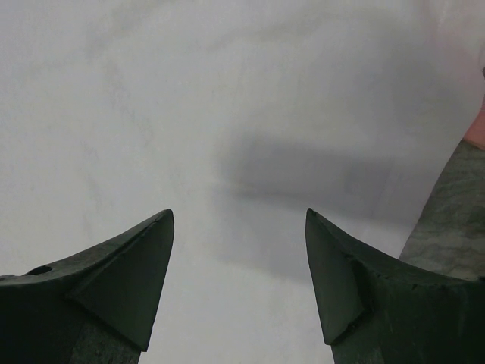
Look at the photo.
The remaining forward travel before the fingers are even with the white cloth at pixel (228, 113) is 58 mm.
